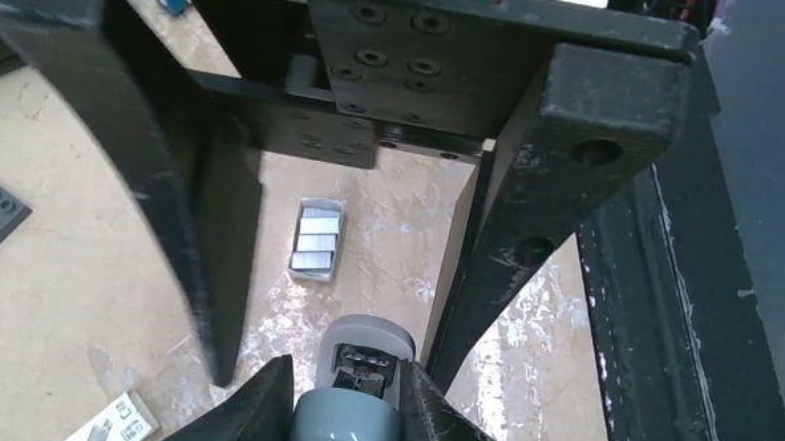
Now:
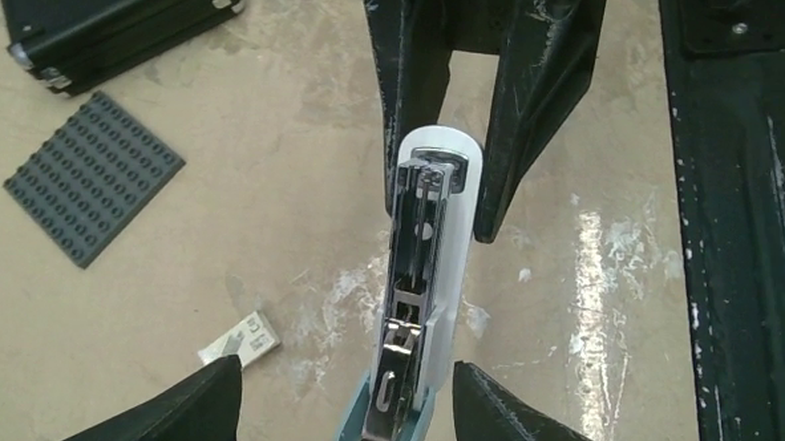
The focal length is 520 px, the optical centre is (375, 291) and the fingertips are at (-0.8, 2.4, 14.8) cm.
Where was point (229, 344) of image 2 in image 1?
[93, 435]
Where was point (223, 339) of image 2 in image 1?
[86, 429]
